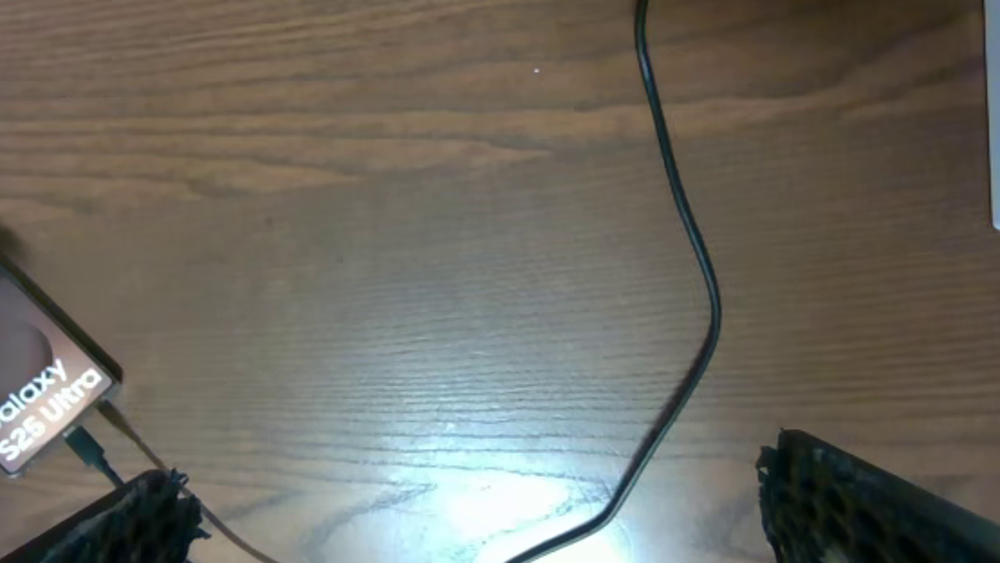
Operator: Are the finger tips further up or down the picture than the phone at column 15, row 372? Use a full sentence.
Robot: In the picture, the finger tips appear further down.
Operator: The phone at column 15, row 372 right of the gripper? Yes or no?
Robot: no
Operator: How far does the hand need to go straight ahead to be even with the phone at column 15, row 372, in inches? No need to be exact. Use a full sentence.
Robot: Along the gripper's pointing direction, the phone at column 15, row 372 lies ahead of the fingertips by 9 inches.
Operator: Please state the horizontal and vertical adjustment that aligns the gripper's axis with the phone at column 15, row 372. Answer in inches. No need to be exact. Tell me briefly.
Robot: Shift 11 inches to the left and 5 inches down.
